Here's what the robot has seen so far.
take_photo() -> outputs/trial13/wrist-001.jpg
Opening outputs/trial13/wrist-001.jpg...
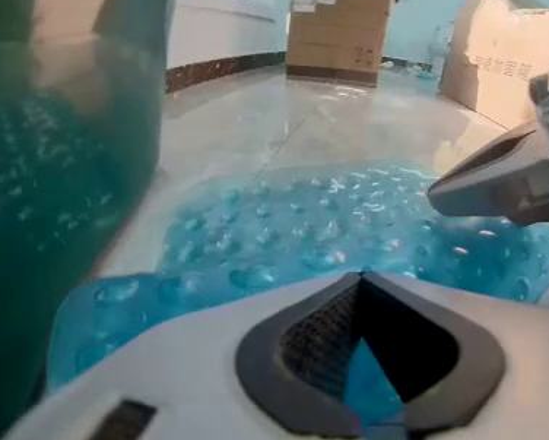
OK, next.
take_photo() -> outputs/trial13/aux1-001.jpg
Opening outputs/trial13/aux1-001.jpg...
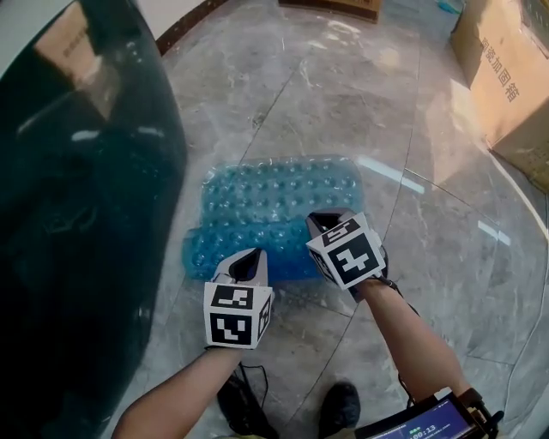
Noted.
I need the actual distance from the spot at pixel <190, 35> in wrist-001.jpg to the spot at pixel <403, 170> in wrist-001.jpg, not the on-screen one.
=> 986 mm
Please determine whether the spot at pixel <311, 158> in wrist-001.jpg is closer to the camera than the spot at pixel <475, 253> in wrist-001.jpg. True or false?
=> false
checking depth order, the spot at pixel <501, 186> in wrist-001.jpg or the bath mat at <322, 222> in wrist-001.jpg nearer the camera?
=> the spot at pixel <501, 186> in wrist-001.jpg
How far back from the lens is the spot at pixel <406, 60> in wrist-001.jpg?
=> 1862 mm
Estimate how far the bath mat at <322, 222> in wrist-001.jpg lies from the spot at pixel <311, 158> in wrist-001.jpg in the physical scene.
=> 155 mm
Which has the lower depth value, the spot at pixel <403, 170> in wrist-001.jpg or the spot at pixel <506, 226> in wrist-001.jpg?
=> the spot at pixel <506, 226> in wrist-001.jpg
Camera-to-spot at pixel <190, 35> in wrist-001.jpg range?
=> 752 mm
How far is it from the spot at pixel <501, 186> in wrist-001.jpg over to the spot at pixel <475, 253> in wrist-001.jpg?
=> 131 mm
